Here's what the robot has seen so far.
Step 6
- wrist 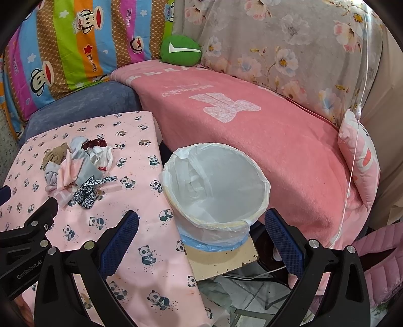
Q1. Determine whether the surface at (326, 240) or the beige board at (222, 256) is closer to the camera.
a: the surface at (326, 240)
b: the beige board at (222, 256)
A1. a: the surface at (326, 240)

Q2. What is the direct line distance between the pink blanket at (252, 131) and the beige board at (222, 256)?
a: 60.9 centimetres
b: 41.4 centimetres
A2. b: 41.4 centimetres

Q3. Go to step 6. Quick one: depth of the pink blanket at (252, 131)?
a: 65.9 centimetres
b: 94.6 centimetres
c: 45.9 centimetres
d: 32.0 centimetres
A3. c: 45.9 centimetres

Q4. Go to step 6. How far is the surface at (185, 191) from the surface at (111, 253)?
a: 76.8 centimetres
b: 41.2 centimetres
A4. b: 41.2 centimetres

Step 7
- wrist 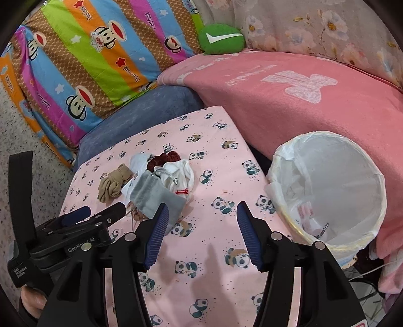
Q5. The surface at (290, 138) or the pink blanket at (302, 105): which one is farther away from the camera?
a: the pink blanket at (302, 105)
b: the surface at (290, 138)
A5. b: the surface at (290, 138)

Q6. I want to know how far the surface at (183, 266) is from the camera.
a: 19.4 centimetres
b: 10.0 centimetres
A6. a: 19.4 centimetres

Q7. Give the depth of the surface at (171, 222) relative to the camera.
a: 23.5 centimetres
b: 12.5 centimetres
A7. a: 23.5 centimetres

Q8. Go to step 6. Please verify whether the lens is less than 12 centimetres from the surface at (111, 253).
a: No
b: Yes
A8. b: Yes

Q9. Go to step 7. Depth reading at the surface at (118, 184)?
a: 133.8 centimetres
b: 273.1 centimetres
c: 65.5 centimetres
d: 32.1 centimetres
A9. d: 32.1 centimetres

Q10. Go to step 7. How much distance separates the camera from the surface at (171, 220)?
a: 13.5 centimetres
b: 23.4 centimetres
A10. b: 23.4 centimetres

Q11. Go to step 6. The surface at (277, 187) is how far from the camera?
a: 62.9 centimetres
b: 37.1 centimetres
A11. b: 37.1 centimetres

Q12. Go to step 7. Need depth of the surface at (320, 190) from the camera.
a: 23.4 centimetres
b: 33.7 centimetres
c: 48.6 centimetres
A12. b: 33.7 centimetres

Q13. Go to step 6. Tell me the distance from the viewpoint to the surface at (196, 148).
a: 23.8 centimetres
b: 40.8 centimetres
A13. b: 40.8 centimetres

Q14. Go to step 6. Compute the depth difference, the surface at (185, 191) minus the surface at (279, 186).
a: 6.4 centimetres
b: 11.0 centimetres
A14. b: 11.0 centimetres

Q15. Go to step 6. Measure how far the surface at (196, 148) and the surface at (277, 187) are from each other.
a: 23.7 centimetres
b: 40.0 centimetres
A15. a: 23.7 centimetres

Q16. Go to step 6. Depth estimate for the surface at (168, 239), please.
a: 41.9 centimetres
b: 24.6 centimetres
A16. b: 24.6 centimetres

